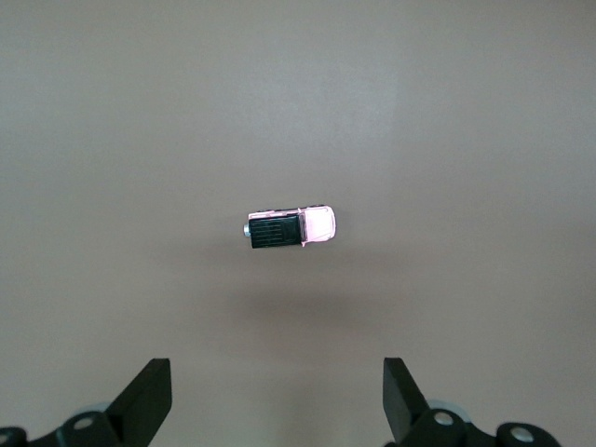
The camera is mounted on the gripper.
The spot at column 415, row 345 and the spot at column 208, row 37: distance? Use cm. 55.9 centimeters.
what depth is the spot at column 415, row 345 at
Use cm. 57.3 centimeters.
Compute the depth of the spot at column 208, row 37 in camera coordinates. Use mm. 508 millimeters.
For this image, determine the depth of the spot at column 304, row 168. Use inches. 21.1 inches.
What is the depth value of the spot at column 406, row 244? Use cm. 54.8 centimeters.
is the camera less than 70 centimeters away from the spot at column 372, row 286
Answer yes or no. Yes.
